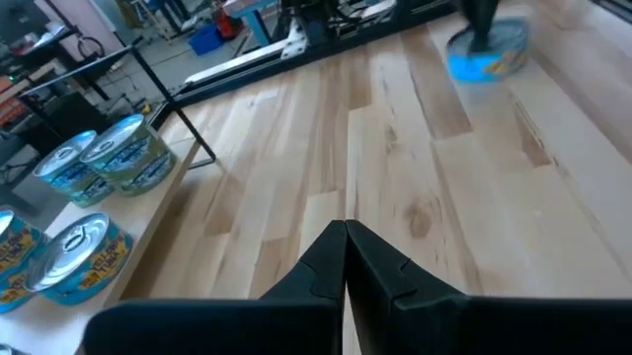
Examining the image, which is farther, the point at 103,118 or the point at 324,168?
the point at 103,118

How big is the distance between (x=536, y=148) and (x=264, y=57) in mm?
543

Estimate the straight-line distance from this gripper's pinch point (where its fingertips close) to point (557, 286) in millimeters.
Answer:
170

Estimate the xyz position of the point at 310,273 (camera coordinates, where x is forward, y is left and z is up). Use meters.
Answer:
(0.068, 0.002, -0.020)

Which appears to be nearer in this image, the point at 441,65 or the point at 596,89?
the point at 596,89

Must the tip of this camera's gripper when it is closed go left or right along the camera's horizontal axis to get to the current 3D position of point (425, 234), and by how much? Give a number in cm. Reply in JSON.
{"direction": "right", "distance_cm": 7.6}

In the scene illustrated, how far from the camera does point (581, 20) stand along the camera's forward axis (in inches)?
14.93

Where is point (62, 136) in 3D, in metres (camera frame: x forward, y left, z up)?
(2.890, 2.331, 0.401)

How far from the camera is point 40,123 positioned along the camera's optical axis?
2814 mm

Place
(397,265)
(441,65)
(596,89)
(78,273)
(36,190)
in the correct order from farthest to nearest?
1. (36,190)
2. (441,65)
3. (596,89)
4. (78,273)
5. (397,265)

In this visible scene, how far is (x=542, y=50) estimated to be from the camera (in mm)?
366

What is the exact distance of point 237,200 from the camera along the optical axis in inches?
15.11

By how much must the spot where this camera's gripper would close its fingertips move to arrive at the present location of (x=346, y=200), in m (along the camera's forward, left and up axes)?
(0.206, -0.018, -0.001)

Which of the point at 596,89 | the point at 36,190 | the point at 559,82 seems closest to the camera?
the point at 596,89

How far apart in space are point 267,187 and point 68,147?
0.286m

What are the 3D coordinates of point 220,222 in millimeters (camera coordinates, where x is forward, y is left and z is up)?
(366, 111, -48)

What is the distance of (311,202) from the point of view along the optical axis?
33.2 centimetres

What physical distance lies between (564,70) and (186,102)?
25.55 inches

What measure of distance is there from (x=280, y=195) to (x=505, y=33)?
31.2cm

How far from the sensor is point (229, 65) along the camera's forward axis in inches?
28.25

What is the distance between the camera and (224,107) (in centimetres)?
60.4

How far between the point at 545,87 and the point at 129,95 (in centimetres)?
490.2

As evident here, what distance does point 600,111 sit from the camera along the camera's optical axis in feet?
0.902

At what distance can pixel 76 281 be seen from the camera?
27.3 centimetres

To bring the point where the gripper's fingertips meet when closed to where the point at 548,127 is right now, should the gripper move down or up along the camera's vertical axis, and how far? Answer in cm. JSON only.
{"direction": "up", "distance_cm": 6.6}

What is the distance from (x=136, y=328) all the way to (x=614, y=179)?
1.000 ft

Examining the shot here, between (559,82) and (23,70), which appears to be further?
(23,70)
